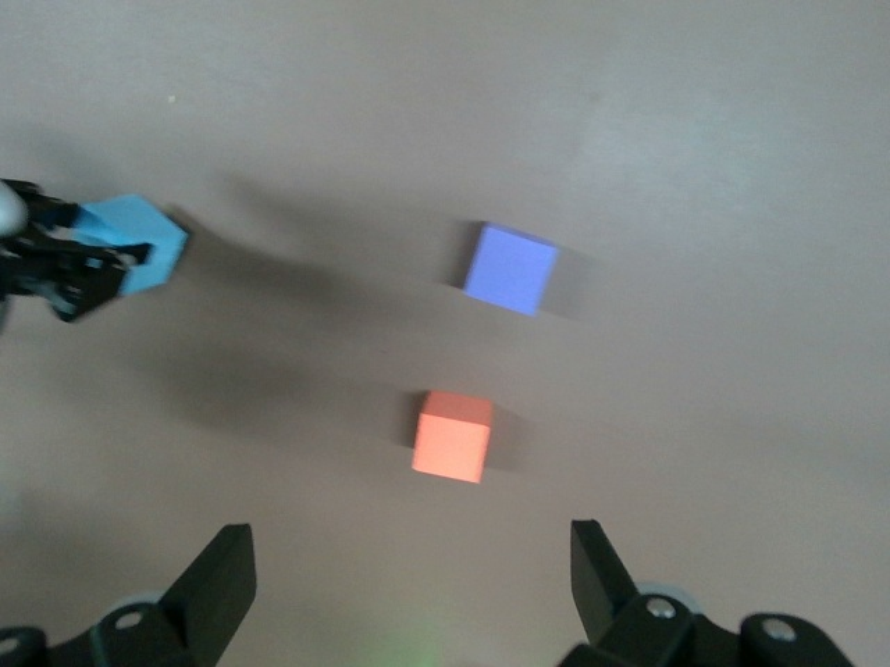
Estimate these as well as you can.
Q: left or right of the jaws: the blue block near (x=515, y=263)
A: Pretty sure it's right.
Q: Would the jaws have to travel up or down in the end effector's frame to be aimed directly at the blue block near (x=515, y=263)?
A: Go up.
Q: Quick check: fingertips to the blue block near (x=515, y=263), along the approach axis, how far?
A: 28.4 cm from the fingertips.
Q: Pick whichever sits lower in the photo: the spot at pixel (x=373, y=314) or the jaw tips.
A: In the photo, the jaw tips appear lower than the spot at pixel (x=373, y=314).
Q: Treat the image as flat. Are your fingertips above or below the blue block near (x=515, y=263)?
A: In the image, the fingertips are below the blue block near (x=515, y=263).
